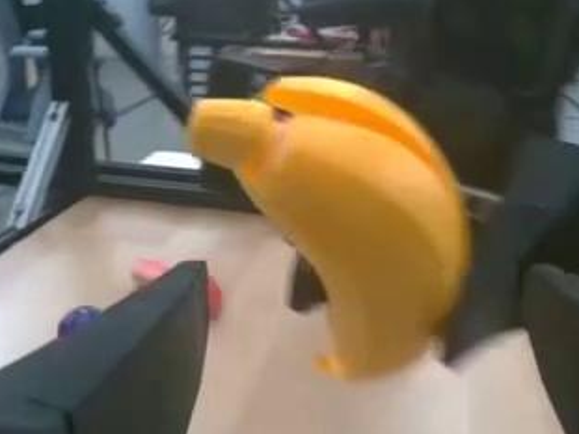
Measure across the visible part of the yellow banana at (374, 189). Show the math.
Physical size ≈ 3.7 cm
Endpoints: (292, 239), (438, 151)
Apparent size = sqrt((438 - 292)^2 + (239 - 151)^2) = 170 px
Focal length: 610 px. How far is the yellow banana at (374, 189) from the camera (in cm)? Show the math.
Depth = focal length * physical size / apparent size = 610 * 3.7 / 170 = 13.3 cm
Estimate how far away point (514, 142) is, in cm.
20.9
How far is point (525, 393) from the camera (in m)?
0.413
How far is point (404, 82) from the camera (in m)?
0.222
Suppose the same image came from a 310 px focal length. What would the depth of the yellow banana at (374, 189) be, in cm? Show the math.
Depth = focal length * physical size / apparent size = 310 * 3.7 / 170 = 6.7 cm
